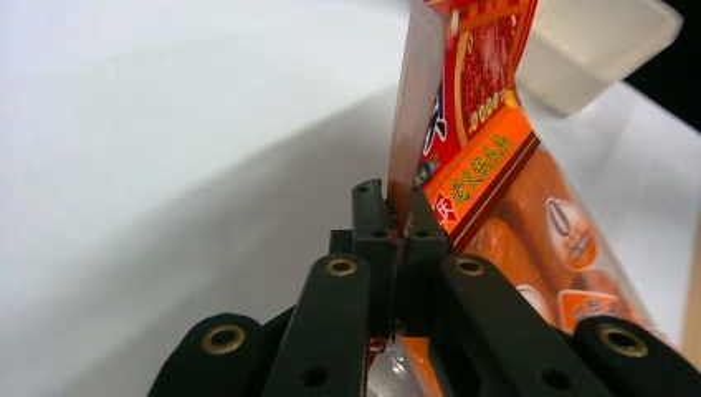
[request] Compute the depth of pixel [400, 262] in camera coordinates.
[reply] 8.3 centimetres
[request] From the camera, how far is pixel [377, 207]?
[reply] 9.7 centimetres
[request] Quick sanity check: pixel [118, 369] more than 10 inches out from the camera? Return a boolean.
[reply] False
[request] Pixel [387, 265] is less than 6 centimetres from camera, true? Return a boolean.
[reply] False
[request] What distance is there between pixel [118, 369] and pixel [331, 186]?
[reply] 13.3 centimetres
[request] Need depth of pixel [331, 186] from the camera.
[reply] 21.6 centimetres
